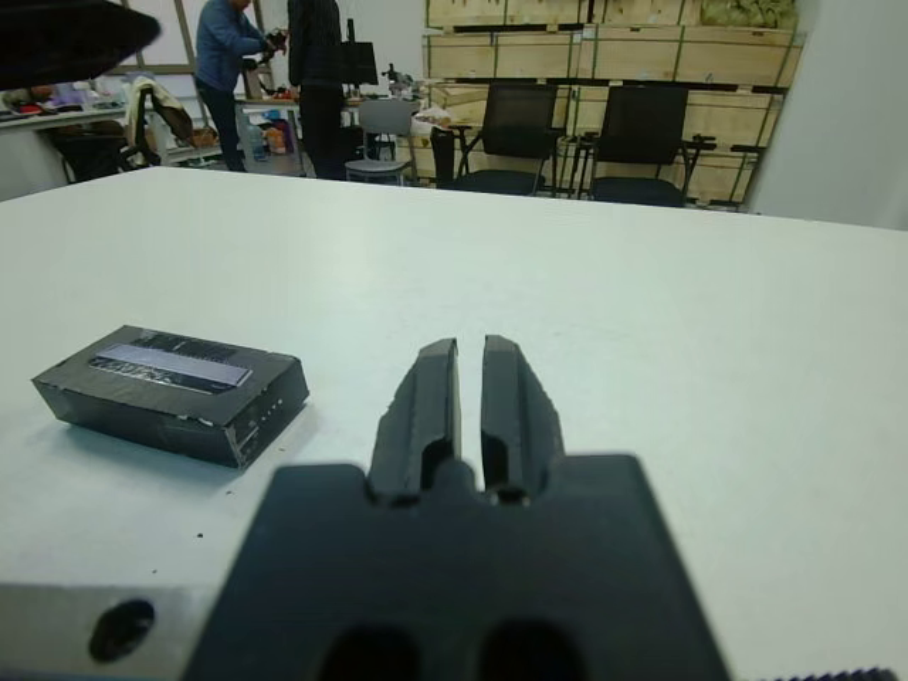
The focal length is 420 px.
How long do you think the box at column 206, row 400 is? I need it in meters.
~0.126 metres.
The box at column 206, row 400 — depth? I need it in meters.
~0.190 metres.
